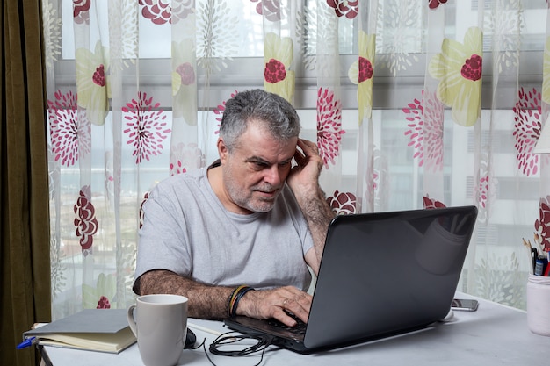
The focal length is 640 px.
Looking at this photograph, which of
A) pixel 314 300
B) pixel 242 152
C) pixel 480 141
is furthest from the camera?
pixel 480 141

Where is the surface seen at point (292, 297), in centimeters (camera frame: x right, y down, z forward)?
(3, 23, 126)

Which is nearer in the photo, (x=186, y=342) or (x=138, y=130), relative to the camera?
(x=186, y=342)

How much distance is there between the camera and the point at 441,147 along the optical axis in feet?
6.82

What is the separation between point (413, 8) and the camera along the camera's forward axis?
2.11 meters

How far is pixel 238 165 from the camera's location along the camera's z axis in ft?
5.45

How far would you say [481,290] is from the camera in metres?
2.14

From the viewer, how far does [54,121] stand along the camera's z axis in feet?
7.43

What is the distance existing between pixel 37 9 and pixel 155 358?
1.62 metres

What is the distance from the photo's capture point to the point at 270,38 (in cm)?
212

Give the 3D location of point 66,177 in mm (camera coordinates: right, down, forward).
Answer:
(-747, -19, 2293)

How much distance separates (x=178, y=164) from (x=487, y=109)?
1.05m

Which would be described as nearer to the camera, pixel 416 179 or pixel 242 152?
pixel 242 152

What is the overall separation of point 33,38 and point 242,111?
983 mm

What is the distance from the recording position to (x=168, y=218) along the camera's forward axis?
1.64m

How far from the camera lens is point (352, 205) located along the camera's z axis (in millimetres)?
2164

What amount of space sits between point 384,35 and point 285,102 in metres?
0.66

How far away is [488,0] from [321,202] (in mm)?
926

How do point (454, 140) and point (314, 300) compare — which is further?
point (454, 140)

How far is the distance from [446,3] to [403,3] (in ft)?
0.46

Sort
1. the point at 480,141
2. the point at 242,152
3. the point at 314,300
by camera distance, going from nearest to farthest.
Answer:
the point at 314,300 < the point at 242,152 < the point at 480,141

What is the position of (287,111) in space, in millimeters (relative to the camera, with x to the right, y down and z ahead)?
(33, -185, 1642)

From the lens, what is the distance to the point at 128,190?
2246 millimetres
